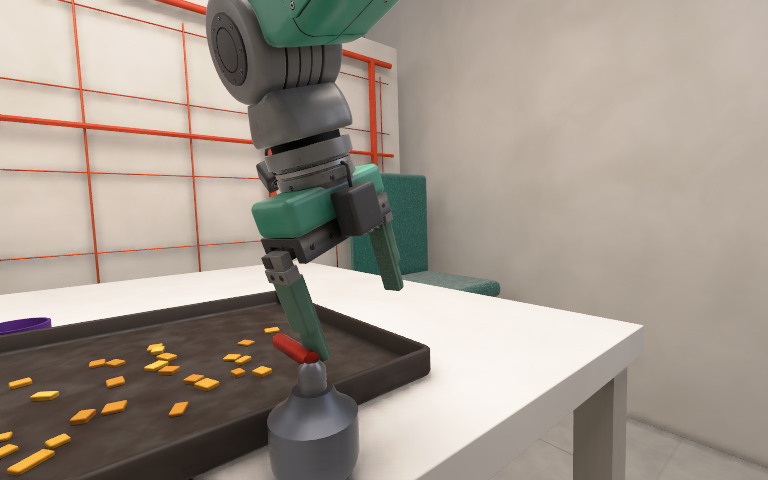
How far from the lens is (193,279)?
1.192 m

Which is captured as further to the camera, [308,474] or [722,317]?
[722,317]

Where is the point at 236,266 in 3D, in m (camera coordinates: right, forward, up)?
(-0.720, 1.751, -0.129)

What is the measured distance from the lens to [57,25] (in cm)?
131.8

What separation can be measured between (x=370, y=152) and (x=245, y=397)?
190.1 centimetres

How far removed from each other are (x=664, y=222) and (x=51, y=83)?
2404mm

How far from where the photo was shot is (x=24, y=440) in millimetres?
326

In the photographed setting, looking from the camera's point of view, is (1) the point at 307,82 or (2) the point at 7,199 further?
(2) the point at 7,199

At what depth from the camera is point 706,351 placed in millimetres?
1370

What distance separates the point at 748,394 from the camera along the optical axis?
128.8 cm

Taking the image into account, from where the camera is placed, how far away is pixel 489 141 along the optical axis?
2045mm

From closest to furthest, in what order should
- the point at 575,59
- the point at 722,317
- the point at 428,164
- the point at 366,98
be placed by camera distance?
1. the point at 722,317
2. the point at 575,59
3. the point at 366,98
4. the point at 428,164

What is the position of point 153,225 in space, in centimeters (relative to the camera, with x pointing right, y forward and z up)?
(-98.3, 152.9, 6.2)

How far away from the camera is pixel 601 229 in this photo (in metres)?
1.624

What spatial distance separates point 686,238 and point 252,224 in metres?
1.876

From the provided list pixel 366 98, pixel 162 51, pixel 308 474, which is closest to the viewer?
pixel 308 474

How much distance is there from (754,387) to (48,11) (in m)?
2.875

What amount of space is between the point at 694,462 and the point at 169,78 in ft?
8.395

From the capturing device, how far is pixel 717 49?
4.221 feet

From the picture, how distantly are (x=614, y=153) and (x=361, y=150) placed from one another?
51.65 inches

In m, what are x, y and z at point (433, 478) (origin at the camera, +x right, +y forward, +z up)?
(0.039, 0.284, -0.189)

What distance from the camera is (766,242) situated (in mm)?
1227

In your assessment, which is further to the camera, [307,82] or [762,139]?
[762,139]
